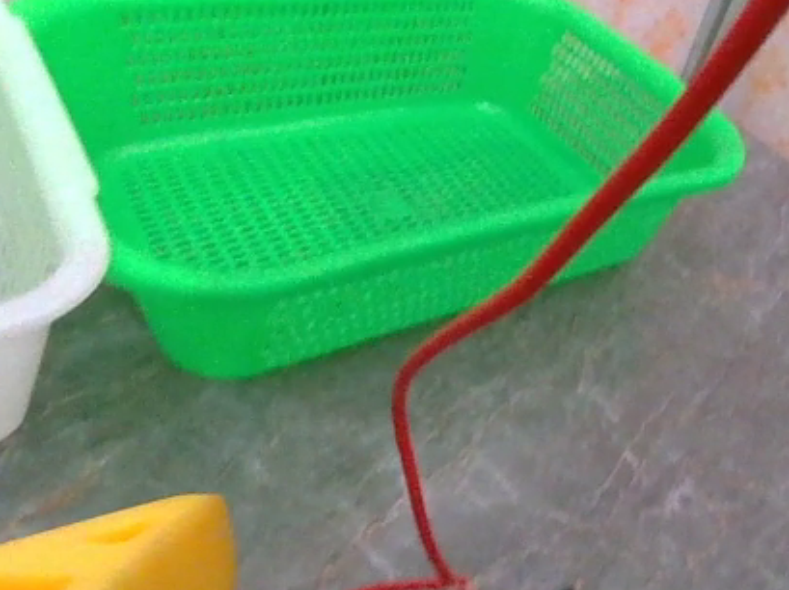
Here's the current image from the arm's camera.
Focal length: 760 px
Operator: Looking at the picture, are the fingertips to the right or to the left of the green basket at pixel (x=336, y=157)? Answer in JSON.
Robot: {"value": "right"}
Operator: left or right: which way does the green basket at pixel (x=336, y=157) go to reach the white basket at pixel (x=2, y=226)? Answer in JSON.
Robot: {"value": "left"}
Operator: Would going 12 cm forward take the gripper's fingertips beyond the white basket at pixel (x=2, y=226)? Answer in JSON.
Robot: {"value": false}
Operator: To be at the white basket at pixel (x=2, y=226), must the green basket at pixel (x=336, y=157) go farther from the camera or closer to it? Answer in JSON.
Robot: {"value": "closer"}
